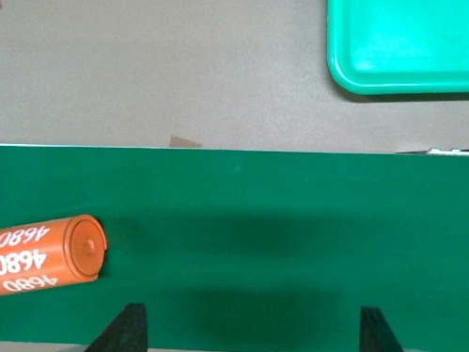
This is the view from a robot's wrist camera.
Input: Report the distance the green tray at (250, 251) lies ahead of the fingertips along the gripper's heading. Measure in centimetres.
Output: 9.7 cm
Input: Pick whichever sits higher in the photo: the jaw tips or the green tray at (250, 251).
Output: The green tray at (250, 251)
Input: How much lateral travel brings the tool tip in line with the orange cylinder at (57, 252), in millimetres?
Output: 124 mm left
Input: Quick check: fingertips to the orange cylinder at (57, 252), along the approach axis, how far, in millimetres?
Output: 59 mm
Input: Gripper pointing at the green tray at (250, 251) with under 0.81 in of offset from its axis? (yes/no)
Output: Yes
